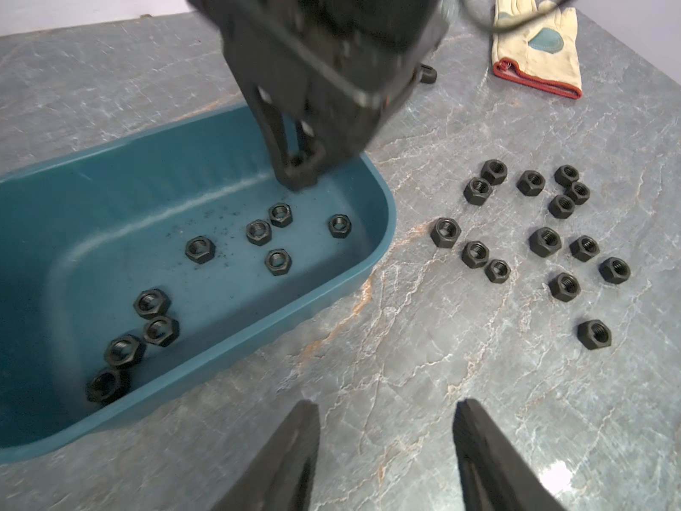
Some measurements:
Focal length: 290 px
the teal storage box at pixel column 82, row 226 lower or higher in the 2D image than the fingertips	higher
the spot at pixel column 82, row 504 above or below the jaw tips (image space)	below
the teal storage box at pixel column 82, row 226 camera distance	21.3 cm
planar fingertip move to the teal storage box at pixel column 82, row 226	22.3 cm left / 0.7 cm up
